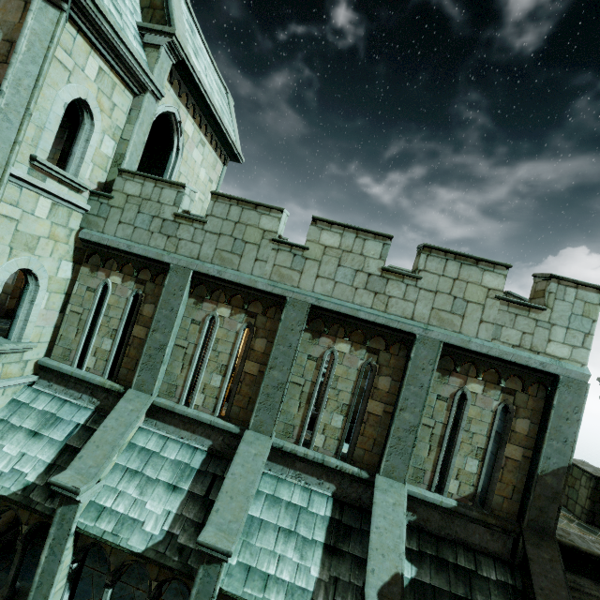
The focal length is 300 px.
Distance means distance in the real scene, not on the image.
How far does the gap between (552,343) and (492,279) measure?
6.26 ft

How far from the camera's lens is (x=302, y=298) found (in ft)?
24.3

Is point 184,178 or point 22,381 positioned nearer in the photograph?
point 22,381

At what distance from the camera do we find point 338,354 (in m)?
7.45

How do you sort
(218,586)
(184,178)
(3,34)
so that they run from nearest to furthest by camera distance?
(218,586) < (3,34) < (184,178)

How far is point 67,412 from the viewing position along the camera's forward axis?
7668 millimetres

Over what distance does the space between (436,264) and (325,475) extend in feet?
18.7

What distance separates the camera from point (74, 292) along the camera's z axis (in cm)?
833

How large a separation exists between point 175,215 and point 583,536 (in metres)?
12.7

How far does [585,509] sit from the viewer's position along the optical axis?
946cm

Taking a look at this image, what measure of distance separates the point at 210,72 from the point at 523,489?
17.3 metres

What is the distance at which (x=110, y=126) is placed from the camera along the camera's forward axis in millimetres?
8336

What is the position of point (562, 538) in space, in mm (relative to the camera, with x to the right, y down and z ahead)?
(5793, 5275, 6633)

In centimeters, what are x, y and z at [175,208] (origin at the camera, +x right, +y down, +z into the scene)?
(-332, -244, 802)

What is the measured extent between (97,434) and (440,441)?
7890mm

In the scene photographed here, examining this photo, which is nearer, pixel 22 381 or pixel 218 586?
pixel 218 586

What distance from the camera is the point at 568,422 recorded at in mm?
6566

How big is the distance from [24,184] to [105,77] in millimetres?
3592

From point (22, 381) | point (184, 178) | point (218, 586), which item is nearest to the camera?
point (218, 586)

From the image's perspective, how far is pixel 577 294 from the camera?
269 inches

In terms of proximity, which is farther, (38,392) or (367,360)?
(38,392)

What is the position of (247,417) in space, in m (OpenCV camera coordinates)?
(-1.31, 2.96, 7.54)

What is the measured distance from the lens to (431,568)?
20.6 feet
